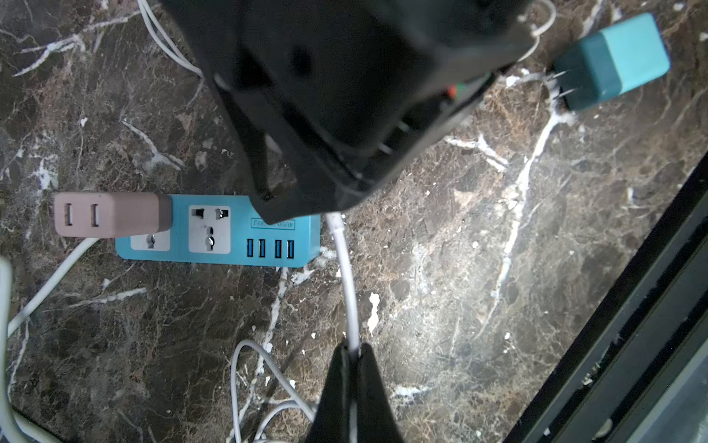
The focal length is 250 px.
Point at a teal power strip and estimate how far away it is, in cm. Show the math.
Position in the image: (219, 233)
Edges: (216, 263), (220, 195)
Span in the image = sqrt((220 - 216)**2 + (263 - 195)**2) = 68 px
Physical span ~ 4.8 cm
Depth = focal length * physical span / span in the image = 250 * 4.8 / 68 = 17.6 cm
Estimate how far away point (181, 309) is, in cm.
22.5
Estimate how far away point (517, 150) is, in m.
0.190
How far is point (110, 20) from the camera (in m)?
0.224
